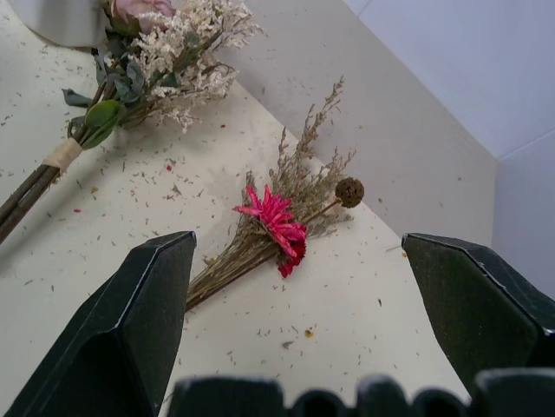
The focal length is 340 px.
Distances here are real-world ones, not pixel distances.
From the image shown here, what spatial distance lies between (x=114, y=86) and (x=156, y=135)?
49 mm

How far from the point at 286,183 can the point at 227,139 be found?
2.76 inches

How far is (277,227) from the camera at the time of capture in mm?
283

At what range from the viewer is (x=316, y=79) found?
0.450 m

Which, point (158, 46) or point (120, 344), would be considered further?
point (158, 46)

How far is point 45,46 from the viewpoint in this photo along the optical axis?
266 millimetres

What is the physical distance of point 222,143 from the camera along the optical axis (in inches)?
12.61

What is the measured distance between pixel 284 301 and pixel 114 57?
230 millimetres

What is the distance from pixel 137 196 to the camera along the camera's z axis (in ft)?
0.839

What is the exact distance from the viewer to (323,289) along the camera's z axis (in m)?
0.294

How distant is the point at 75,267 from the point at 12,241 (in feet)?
0.121

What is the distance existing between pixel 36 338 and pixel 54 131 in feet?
0.457

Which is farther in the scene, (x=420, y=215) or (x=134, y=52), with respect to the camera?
(x=420, y=215)

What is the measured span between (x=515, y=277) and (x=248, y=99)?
33.1 centimetres

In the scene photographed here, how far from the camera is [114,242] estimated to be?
23.2cm

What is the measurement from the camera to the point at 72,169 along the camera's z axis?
236 millimetres

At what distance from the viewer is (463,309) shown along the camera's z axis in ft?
0.245

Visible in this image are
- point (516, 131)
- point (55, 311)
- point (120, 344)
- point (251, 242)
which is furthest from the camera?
point (516, 131)

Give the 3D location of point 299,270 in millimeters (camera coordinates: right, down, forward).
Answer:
(23, 53, 291)

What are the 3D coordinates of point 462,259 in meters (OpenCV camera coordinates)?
(0.042, 0.011, 0.076)

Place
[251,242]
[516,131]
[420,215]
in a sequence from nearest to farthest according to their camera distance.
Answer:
[251,242]
[420,215]
[516,131]

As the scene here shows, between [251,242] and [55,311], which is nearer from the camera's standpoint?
[55,311]

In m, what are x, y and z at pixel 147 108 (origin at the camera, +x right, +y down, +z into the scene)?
(-0.101, -0.081, 0.274)
